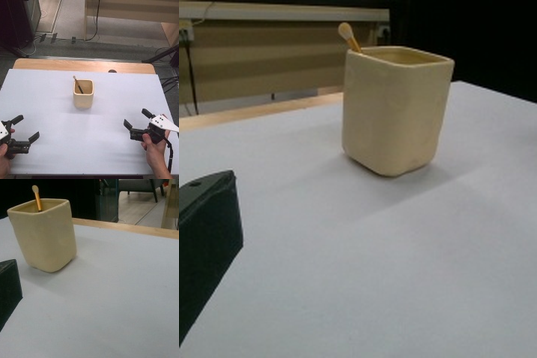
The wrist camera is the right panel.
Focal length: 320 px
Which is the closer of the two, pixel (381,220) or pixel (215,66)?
pixel (381,220)
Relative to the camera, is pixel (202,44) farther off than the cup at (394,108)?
yes
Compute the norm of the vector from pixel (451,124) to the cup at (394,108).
0.219 metres
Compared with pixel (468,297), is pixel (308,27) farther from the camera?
yes
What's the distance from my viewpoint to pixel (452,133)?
0.443 metres
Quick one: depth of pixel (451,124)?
0.473 metres
